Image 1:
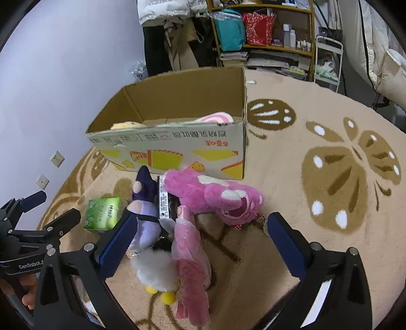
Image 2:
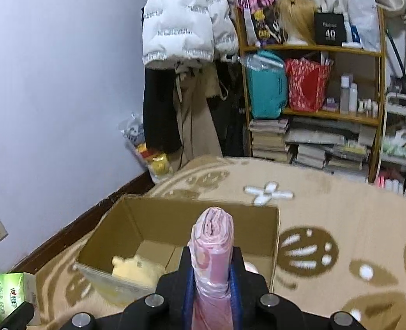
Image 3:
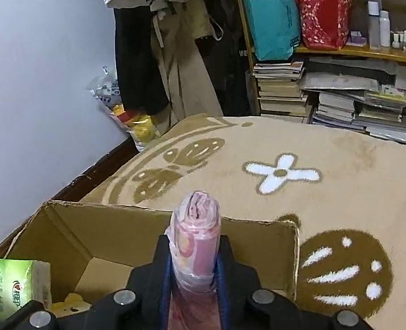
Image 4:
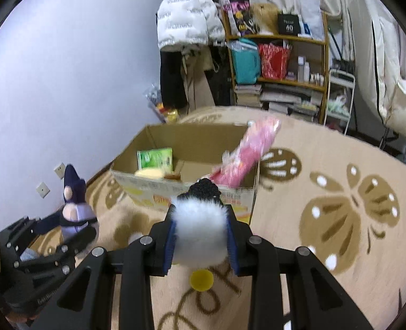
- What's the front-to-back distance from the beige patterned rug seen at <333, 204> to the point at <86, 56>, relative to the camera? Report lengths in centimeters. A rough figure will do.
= 46
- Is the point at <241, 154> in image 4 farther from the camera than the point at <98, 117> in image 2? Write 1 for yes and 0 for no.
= 0
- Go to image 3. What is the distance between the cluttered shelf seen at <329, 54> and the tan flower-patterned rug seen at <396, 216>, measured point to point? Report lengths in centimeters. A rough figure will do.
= 84
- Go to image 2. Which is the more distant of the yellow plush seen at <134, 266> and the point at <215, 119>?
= point at <215, 119>
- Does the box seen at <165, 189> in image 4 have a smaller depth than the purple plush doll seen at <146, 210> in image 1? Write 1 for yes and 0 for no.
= 0
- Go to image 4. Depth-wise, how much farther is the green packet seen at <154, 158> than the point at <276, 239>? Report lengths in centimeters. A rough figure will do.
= 10
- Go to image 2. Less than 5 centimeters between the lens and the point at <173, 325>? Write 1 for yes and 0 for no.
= 0
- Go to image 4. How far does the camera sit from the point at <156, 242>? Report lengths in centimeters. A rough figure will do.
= 8
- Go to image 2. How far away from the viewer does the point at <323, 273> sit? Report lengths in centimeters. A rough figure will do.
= 31
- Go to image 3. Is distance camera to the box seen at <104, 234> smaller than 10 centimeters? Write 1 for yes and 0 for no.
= 0
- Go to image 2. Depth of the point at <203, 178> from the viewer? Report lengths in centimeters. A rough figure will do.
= 65
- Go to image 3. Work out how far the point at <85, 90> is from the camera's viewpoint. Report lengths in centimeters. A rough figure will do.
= 113
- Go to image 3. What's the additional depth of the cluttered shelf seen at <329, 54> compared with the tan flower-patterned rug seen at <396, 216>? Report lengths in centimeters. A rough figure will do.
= 65
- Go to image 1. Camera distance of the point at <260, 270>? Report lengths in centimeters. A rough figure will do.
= 15
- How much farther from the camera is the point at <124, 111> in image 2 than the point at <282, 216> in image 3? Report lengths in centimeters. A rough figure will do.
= 99
